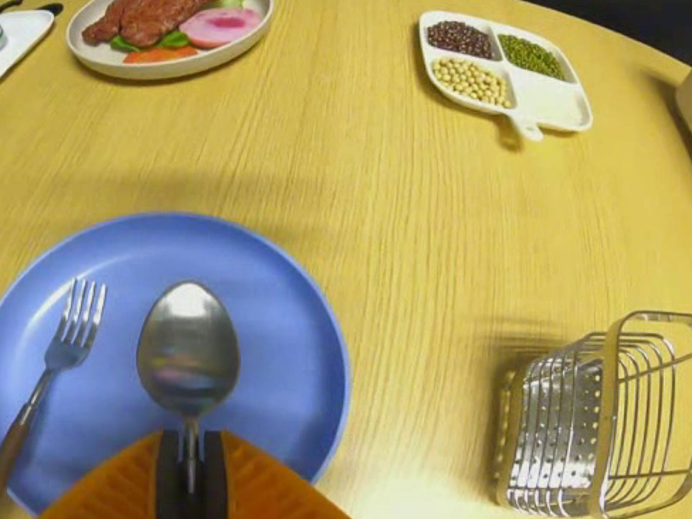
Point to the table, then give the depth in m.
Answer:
(358,158), 0.322 m

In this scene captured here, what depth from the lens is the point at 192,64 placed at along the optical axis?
33.5cm

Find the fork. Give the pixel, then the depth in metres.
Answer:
[37, 397], 0.202 metres

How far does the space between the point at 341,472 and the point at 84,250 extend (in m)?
0.21

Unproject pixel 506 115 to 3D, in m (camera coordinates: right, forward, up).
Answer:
(0.138, 0.348, 0.128)

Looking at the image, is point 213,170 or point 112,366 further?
point 213,170

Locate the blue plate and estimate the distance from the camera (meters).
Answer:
(270, 299), 0.257 meters

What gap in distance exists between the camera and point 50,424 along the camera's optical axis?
0.678ft

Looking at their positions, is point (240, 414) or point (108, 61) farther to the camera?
point (108, 61)

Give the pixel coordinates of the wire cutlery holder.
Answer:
(604, 413)

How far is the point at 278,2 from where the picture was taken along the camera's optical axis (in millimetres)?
433

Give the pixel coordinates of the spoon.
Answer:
(187,352)

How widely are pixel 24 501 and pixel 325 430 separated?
166 mm

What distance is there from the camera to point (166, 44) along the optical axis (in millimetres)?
357

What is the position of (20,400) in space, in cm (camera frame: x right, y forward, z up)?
(-17.9, 20.6, -9.6)

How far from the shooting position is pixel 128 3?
1.235 feet

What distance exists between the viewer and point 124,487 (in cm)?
9.4

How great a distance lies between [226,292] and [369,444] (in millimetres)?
127

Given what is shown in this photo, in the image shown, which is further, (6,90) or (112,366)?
(6,90)

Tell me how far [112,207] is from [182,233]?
2.73 inches

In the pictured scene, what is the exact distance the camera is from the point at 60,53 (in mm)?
371

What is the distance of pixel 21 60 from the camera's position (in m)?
0.36
